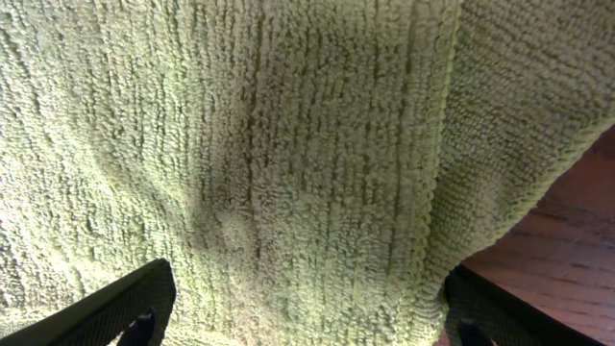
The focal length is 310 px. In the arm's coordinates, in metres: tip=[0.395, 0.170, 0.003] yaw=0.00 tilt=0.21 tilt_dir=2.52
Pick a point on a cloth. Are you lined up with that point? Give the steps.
Cloth: at (304, 145)
Going straight down, the gripper lands at: (306, 275)
Gap right in the picture ≈ -0.001 m
Gap up in the picture ≈ 0.043 m
Picture right, in the arm's axes = (cos(yaw), sin(yaw)) = (cos(0.00), sin(0.00)) = (1.000, 0.000)
Picture up, in the arm's axes = (-sin(yaw), cos(yaw)) = (0.000, 1.000)
Move = gap right × picture right + gap up × picture up = -0.001 × (1.000, 0.000) + 0.043 × (0.000, 1.000) = (-0.001, 0.043) m
Target = tip + move = (0.395, 0.170) + (-0.001, 0.043) = (0.394, 0.213) m
Length of the move = √((-0.001)² + 0.043²) = 0.043 m
Lined up (within 0.02 m)? 0.043 ≥ 0.02, so no
